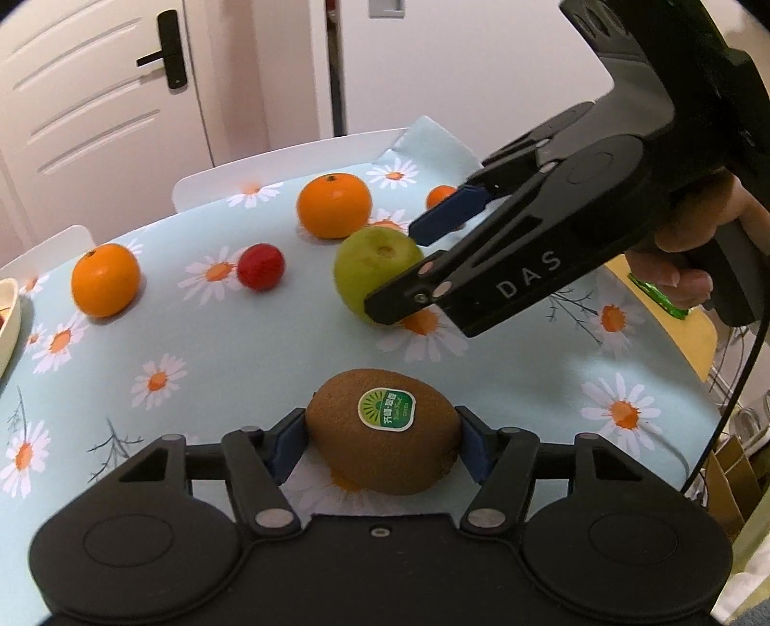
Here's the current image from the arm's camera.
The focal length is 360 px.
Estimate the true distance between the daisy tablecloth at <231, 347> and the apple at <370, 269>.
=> 94 mm.
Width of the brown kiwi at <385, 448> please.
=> 58 mm.
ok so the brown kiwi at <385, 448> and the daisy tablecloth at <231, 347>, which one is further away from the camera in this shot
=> The daisy tablecloth.
